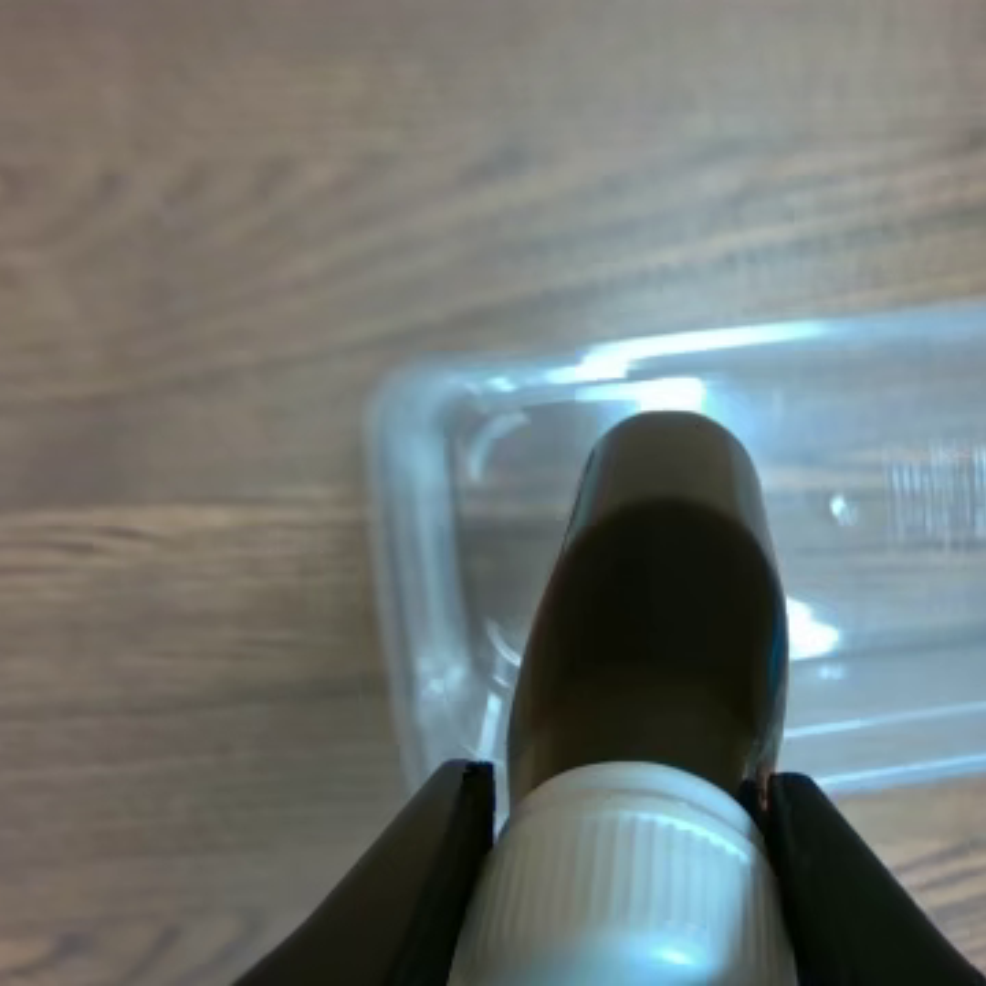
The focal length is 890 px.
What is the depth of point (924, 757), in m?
0.362
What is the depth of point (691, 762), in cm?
8.3
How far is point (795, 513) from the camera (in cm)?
34.8
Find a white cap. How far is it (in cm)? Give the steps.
Pixel: (628, 886)
Edge pixels: (486, 873), (770, 873)
Size in pixels = 770 - 486 = 284 px
Real size: about 2.4 cm
Depth = focal length * real size / size in pixels = 890 * 2.4 / 284 = 7.5 cm
